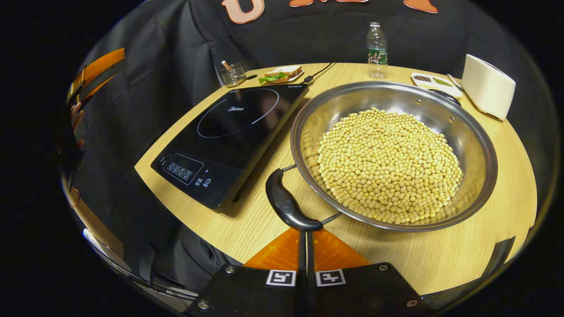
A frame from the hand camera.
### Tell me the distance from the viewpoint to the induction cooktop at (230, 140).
Around 27.3 centimeters.

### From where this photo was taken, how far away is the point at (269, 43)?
69.3 centimeters.

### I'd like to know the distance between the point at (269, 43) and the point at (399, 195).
Roughly 93.7 centimeters in a straight line.

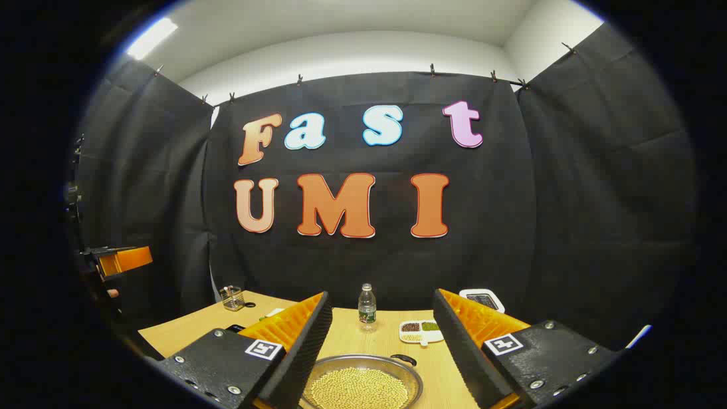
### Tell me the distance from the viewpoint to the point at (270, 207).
Around 97.5 centimeters.

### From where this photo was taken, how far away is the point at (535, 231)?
78.2 centimeters.

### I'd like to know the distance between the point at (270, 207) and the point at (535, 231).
Roughly 131.6 centimeters in a straight line.

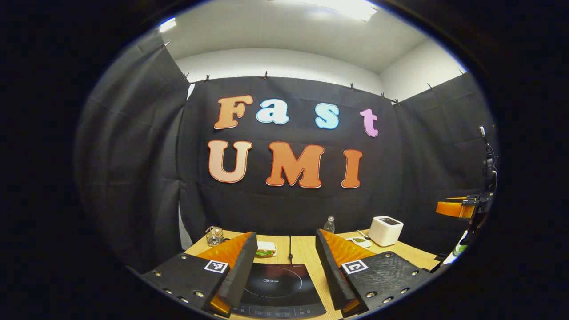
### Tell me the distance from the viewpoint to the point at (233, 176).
Around 91.6 centimeters.

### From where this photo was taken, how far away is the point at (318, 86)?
98.8 centimeters.

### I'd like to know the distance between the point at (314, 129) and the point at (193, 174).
Roughly 96.5 centimeters in a straight line.

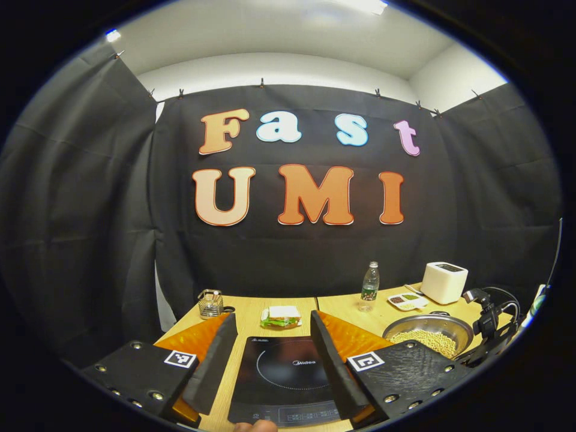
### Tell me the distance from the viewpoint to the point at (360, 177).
Around 92.2 centimeters.

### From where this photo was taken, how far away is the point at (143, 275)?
67.0 centimeters.

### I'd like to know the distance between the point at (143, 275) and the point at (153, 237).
Roughly 22.5 centimeters in a straight line.

